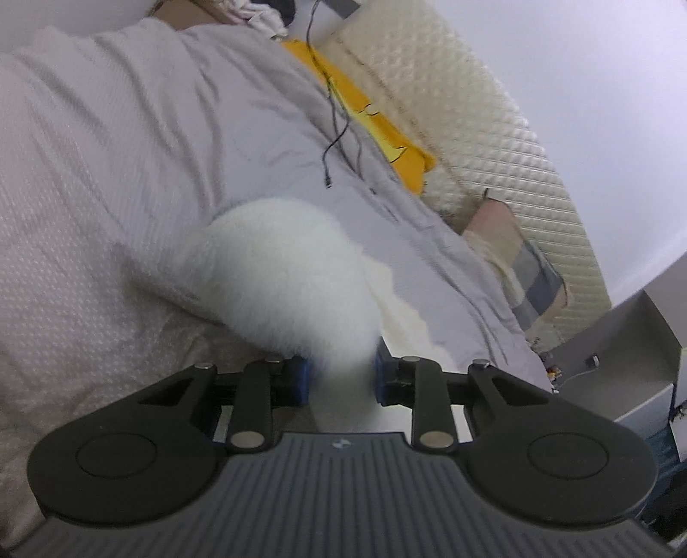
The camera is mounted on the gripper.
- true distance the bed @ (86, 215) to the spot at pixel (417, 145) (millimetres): 1118
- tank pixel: No tank in this image.
